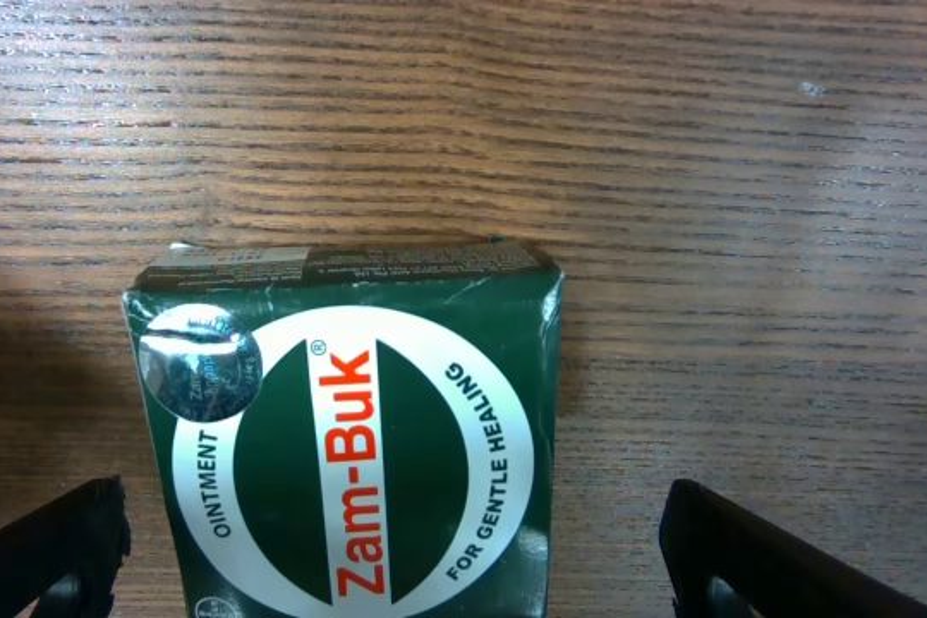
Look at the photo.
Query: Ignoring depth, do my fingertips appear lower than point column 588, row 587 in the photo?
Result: No.
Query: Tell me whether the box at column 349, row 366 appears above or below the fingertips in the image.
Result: The box at column 349, row 366 appears above the fingertips in the image.
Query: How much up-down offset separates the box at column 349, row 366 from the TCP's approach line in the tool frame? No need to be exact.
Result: 3 cm up in the wrist view.
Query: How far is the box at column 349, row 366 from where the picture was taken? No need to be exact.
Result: Around 8 cm.
